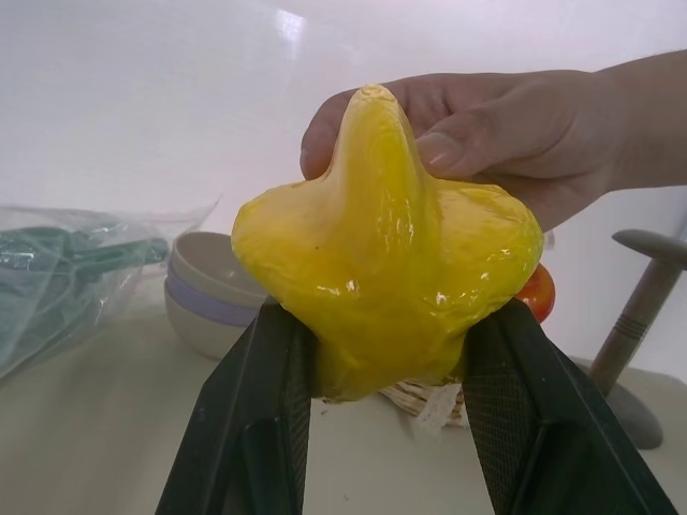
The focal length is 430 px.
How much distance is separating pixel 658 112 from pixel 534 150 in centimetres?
7.7

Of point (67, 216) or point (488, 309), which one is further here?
point (67, 216)

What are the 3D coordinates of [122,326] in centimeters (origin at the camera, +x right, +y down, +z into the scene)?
(-20.7, 6.6, 40.1)

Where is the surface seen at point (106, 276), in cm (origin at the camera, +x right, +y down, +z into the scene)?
(-22.3, 1.8, 40.1)

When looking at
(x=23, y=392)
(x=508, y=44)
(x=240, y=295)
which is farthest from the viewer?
(x=508, y=44)

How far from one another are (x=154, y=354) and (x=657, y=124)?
1.278 ft

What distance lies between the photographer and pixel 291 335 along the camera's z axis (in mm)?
67

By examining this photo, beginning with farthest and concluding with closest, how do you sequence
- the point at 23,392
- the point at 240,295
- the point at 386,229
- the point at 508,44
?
the point at 508,44
the point at 240,295
the point at 23,392
the point at 386,229

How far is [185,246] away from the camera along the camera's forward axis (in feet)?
1.473

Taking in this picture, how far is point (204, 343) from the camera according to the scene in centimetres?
39.8

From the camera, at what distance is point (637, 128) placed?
184 millimetres

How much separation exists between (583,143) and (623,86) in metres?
0.042

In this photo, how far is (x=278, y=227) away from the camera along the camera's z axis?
0.258 ft

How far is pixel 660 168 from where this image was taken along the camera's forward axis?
0.200 meters

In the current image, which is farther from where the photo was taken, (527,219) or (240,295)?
(240,295)

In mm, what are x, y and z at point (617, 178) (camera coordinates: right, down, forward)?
(129, -37, 198)

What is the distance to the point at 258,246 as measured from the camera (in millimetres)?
77

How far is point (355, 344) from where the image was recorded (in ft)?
0.225

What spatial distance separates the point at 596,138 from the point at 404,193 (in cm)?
14.6

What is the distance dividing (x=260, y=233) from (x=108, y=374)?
33.0 centimetres

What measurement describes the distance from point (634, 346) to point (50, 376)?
599 millimetres

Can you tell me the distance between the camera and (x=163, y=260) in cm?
44.7

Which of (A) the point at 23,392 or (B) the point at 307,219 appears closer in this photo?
(B) the point at 307,219
